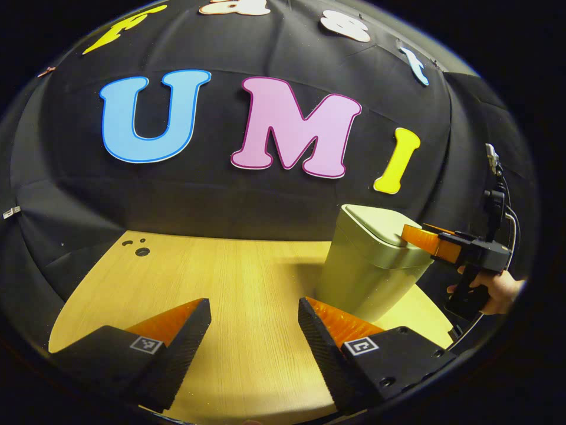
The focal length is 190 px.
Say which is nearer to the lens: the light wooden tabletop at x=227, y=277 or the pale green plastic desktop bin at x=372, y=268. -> The pale green plastic desktop bin.
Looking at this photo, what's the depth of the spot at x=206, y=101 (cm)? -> Approx. 37.1 cm.
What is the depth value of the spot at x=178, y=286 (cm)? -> Approx. 39.6 cm.
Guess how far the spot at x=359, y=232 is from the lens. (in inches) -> Approx. 12.7 in.
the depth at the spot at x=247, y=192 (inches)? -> Approx. 21.7 in.
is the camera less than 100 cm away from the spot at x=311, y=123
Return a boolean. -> True
